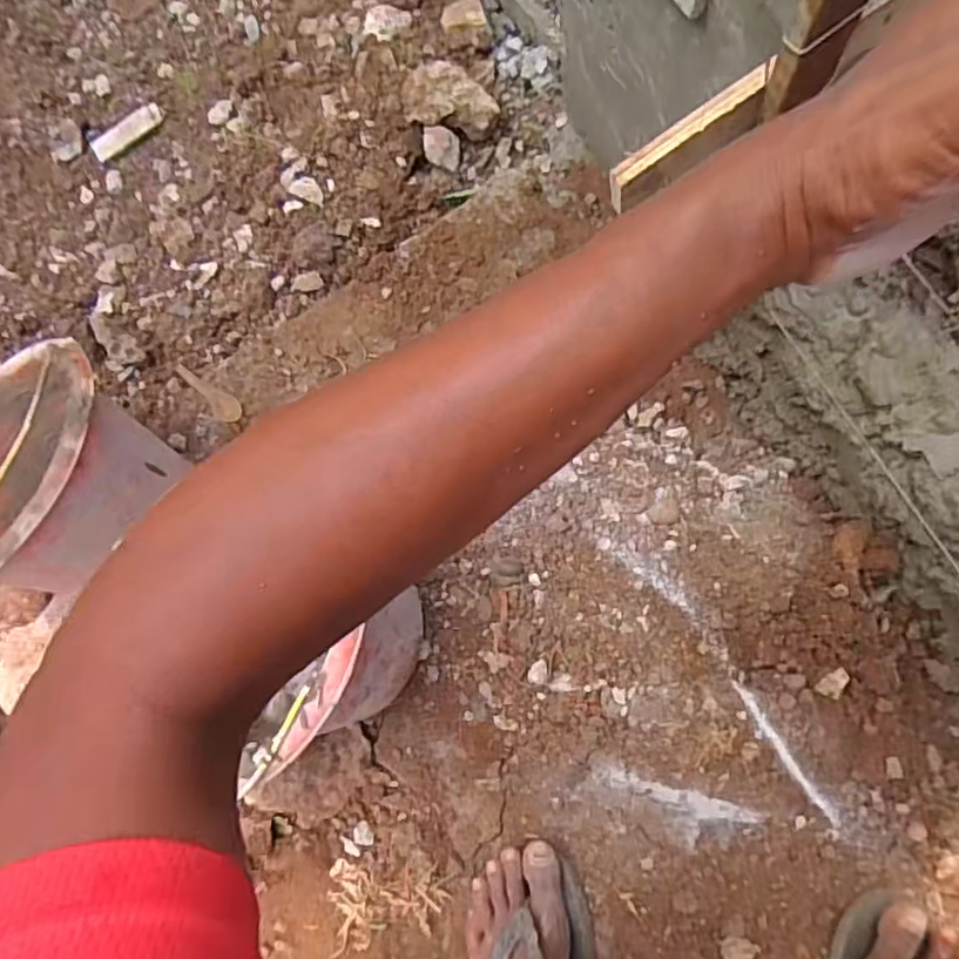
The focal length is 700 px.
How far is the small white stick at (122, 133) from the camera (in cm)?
95.3
